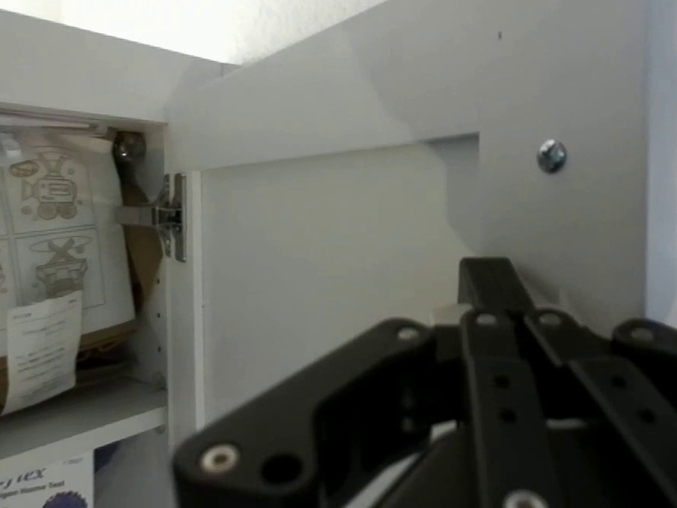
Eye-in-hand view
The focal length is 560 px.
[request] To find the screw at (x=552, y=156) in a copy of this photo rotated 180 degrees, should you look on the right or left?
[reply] left
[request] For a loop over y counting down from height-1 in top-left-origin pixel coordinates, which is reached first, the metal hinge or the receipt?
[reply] the receipt
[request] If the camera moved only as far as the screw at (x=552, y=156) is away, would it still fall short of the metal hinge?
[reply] yes
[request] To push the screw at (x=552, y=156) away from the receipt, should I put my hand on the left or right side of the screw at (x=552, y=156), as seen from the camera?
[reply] left
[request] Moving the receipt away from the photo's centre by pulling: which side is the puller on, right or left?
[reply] left
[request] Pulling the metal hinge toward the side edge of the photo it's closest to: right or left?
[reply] left
